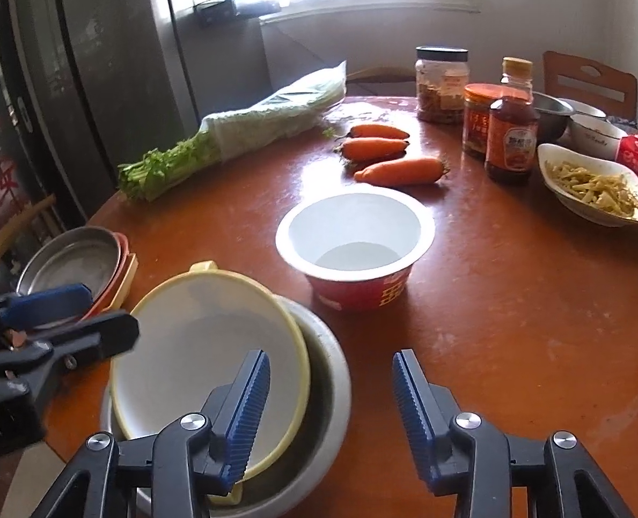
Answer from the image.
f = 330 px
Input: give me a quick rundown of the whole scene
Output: It's an indoor dining area with a glossy reddish-brown table and a wooden chair behind it. Bowls, vegetables, jars and a bottle are spread over the table, with light coming in from the back. Dark gripper jaws reach in from the bottom of the frame.
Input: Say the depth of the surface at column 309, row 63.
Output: 128.2 centimeters.
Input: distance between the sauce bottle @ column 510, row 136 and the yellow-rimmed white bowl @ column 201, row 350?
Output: 36.6 centimeters.
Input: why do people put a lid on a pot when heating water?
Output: It keeps heat and steam in, so the water boils faster.
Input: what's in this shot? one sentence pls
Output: A robot gripper over a reddish-brown dining table with bowls, vegetables, jars and a dish of food on it.
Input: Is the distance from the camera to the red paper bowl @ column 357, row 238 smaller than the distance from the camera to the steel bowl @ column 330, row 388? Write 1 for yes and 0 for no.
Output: 0
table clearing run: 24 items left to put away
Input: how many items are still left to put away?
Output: 24 items
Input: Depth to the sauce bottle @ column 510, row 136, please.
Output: 31.0 centimeters.
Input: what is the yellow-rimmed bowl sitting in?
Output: It's sitting in a metal bowl.
